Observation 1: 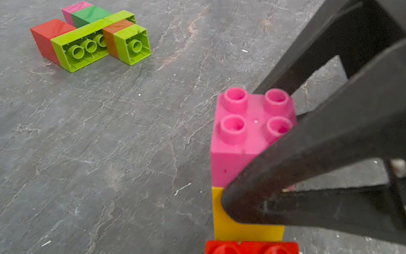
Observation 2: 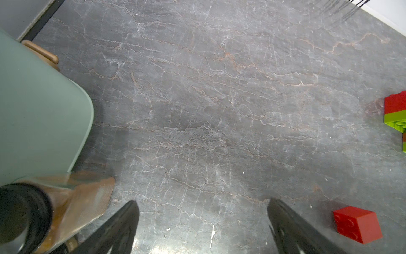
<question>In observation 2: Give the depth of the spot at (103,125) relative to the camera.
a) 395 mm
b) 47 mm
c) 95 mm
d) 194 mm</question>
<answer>d</answer>
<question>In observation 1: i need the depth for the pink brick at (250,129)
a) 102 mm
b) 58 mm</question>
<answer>a</answer>
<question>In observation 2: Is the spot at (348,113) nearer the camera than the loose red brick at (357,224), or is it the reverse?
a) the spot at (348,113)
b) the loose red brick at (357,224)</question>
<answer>b</answer>
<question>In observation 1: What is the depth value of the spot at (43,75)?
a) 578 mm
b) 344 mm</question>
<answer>b</answer>
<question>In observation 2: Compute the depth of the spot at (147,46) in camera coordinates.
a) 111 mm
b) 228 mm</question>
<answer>b</answer>
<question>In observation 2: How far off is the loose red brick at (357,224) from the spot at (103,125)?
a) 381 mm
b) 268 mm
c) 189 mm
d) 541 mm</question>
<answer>a</answer>
